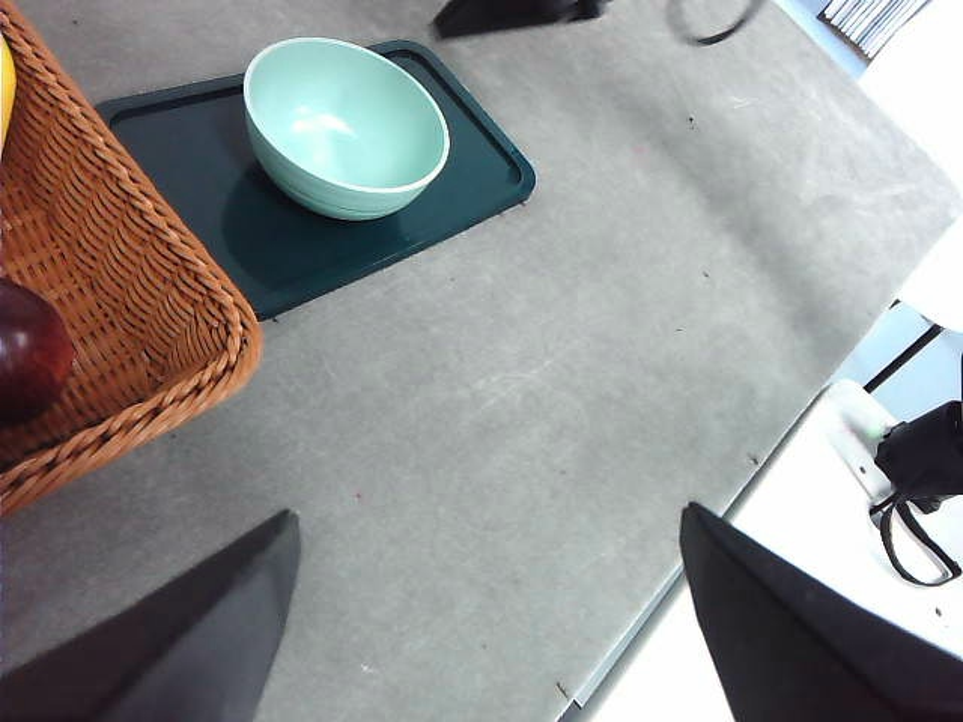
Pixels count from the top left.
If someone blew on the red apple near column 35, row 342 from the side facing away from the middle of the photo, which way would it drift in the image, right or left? Right
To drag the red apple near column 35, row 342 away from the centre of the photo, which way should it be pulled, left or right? Left
